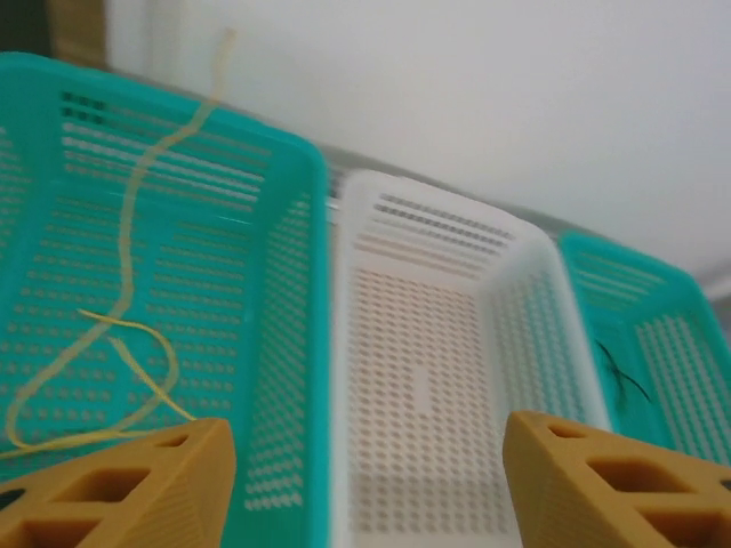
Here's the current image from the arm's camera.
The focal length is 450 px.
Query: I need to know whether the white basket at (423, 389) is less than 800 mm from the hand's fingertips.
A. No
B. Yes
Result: B
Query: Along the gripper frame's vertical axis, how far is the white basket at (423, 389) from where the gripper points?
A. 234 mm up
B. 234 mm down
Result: B
